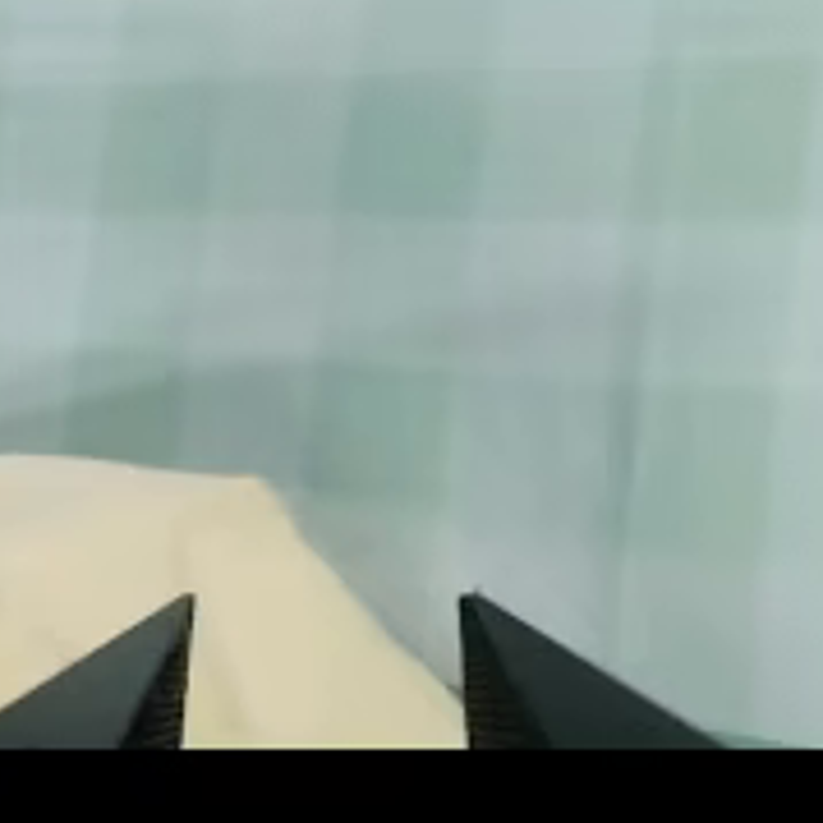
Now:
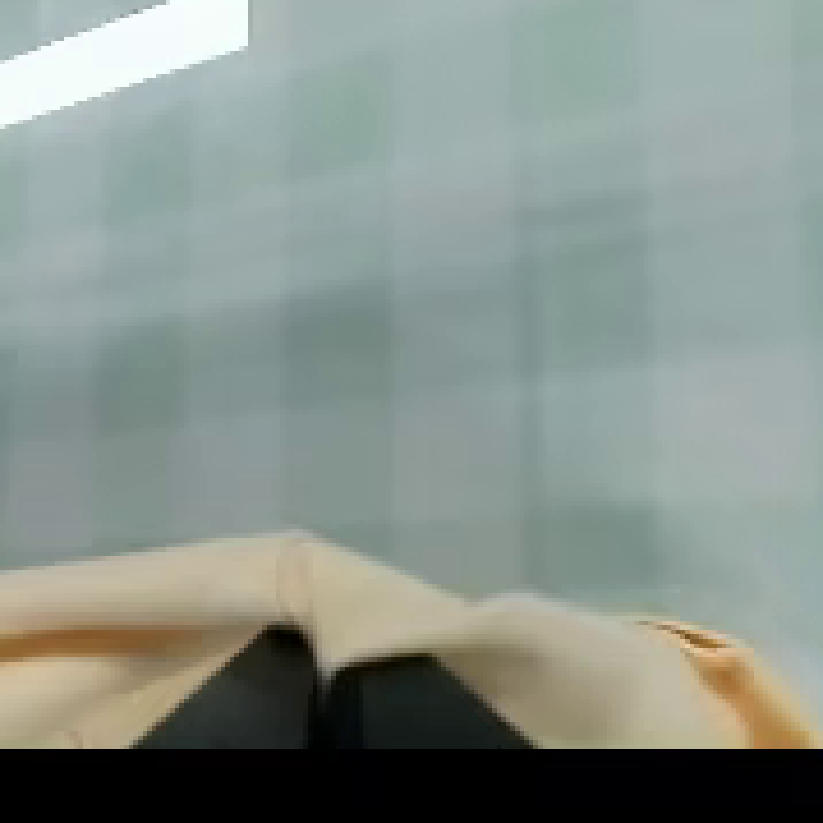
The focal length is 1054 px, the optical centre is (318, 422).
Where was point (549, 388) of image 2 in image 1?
[686, 245]
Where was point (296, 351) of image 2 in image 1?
[374, 160]
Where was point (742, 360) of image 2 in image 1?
out of view
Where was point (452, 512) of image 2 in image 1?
[545, 374]
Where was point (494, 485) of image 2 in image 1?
[601, 349]
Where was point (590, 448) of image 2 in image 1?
[728, 322]
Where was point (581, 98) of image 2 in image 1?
out of view
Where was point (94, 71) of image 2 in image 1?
out of view
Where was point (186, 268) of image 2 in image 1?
[248, 42]
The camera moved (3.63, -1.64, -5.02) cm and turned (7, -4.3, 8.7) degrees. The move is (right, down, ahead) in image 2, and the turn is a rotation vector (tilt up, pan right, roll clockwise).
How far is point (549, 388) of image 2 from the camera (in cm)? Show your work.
In image 1: (686, 245)
Lens distortion: small
Without the rotation = (686, 245) rotated by (-7, 4.3, -8.7) degrees = (748, 312)
Disparity in x = 748 - 549 = 199 px
Pixels from centre = 748 - 318 = 430 px
Depth = (focal length * move right - pixels from centre * move ahead) / disparity = (1054 * 3.63 - 430 * (-5.02)) / 199 = (3826.02 - (-2158.6)) / 199 = 5984.62 / 199 = 30.1 cm
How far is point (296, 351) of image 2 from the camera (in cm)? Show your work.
In image 1: (374, 160)
Lens distortion: small
Without the rotation = (374, 160) rotated by (-7, 4.3, -8.7) degrees = (421, 281)
Disparity in x = 421 - 296 = 125 px
Pixels from centre = 421 - 318 = 103 px
Depth = (focal length * move right - pixels from centre * move ahead) / disparity = (1054 * 3.63 - 103 * (-5.02)) / 125 = (3826.02 - (-517.06)) / 125 = 4343.08 / 125 = 34.7 cm
